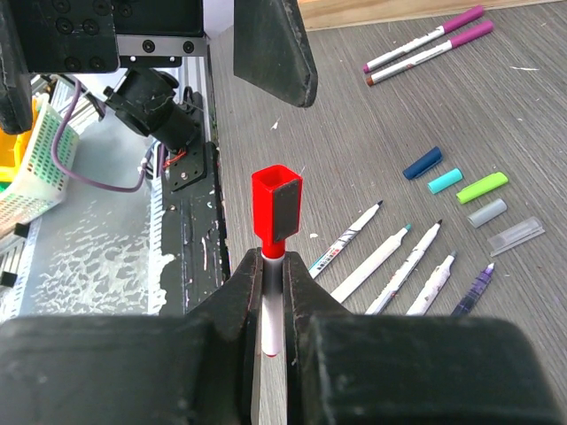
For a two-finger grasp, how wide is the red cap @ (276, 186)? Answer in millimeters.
Around 16 mm, I'd say.

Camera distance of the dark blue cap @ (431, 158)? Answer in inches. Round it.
Depth: 14 in.

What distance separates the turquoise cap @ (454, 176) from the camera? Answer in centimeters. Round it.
About 33 cm from the camera.

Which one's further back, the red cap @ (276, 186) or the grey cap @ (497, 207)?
The grey cap is farther.

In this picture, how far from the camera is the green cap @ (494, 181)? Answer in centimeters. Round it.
It's about 31 cm away.

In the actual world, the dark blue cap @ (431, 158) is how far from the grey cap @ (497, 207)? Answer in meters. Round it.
Just about 0.08 m.

